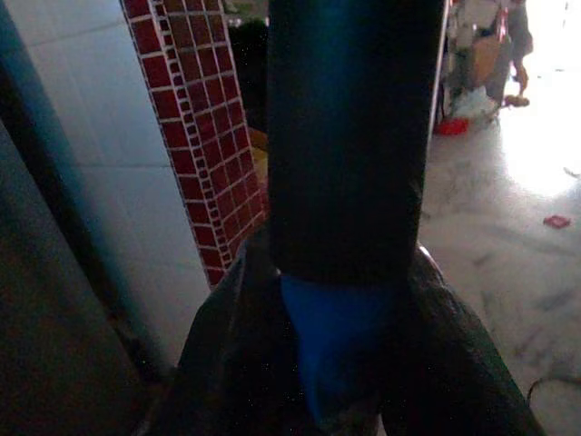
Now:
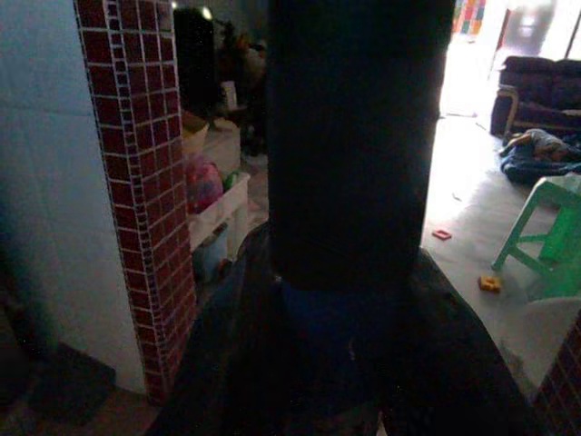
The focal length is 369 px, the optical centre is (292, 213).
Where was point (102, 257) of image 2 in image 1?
[194, 292]
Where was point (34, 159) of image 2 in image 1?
[127, 208]
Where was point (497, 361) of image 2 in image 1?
on the gripper
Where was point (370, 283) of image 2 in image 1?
on the gripper
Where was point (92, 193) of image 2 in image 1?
[178, 234]
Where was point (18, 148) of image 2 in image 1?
[114, 199]
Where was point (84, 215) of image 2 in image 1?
[175, 255]
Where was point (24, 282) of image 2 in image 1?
[134, 314]
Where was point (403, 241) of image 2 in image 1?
on the gripper
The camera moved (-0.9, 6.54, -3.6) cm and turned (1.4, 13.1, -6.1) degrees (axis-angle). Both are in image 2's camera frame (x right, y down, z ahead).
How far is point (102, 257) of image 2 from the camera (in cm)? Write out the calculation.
Match in image 1: (194, 292)
Lens distortion: small
With the camera's turn undone = (194, 292) rotated by (-1.4, -13.1, 6.1) degrees = (86, 293)
Parallax in y = 293 - 257 = 36 px
Pixels from centre = 293 - 213 = 80 px
Depth = (focal length · move down - pixels from centre · move ahead) / parallax = (369 · 6.54 - 80 · (-3.6)) / 36 = (2413.26 - (-288)) / 36 = 2701.26 / 36 = 75.0 cm
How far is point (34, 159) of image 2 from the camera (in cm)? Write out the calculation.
Match in image 1: (127, 208)
Lens distortion: small
With the camera's turn undone = (127, 208) rotated by (-1.4, -13.1, 6.1) degrees = (14, 192)
Parallax in y = 192 - 159 = 33 px
Pixels from centre = 192 - 213 = -21 px
Depth = (focal length · move down - pixels from centre · move ahead) / parallax = (369 · 6.54 - (-21) · (-3.6)) / 33 = (2413.26 - 75.6) / 33 = 2337.66 / 33 = 70.8 cm
